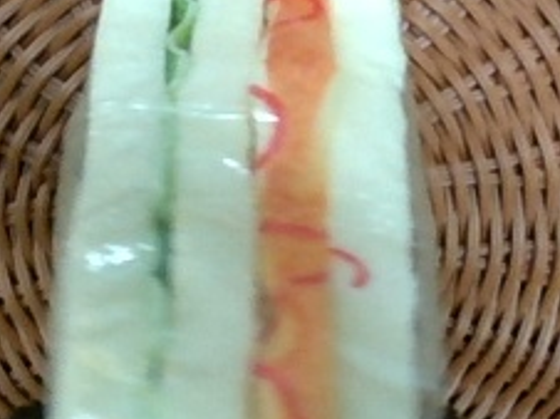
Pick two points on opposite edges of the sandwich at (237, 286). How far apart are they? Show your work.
Physical span ≈ 5.7 cm
Endpoints: (54, 277), (435, 297)
Span in the image = √((435 − 54)² + (297 − 277)²) = 382 px
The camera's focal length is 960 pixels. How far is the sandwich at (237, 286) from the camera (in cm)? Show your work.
Depth = focal length × physical span ÷ span in the image = 960 × 5.7 ÷ 382 = 14.3 cm
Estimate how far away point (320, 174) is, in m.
0.14
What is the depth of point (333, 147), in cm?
14.6
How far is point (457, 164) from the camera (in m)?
0.21
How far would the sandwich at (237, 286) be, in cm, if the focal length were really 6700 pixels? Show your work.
Depth = focal length × physical span ÷ span in the image = 6700 × 5.7 ÷ 382 = 100.0 cm
